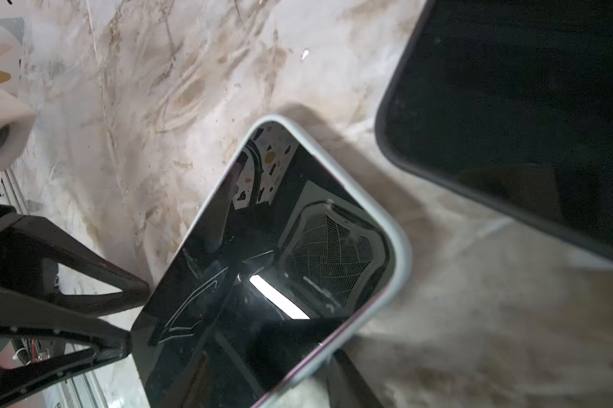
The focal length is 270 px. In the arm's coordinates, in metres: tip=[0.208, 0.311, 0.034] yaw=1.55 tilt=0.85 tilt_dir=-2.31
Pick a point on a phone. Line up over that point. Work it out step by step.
Phone: at (243, 262)
Going straight down, the gripper lands at: (274, 361)
Gap right in the image ≈ -0.017 m
Gap up in the image ≈ 0.031 m
Image right, in the arm's axes = (cos(yaw), sin(yaw)) = (cos(1.55), sin(1.55)) = (0.021, 1.000)
Image up, in the arm's axes = (-sin(yaw), cos(yaw)) = (-1.000, 0.021)
Move = gap right · image right + gap up · image up = -0.017 · (0.021, 1.000) + 0.031 · (-1.000, 0.021) = (-0.031, -0.016) m
New position = tip + move = (0.208, 0.311) + (-0.031, -0.016) = (0.177, 0.295) m
Distance to move = √((-0.031)² + (-0.016)²) = 0.035 m
Already lined up (within 0.02 m)? 0.035 ≥ 0.02, so no
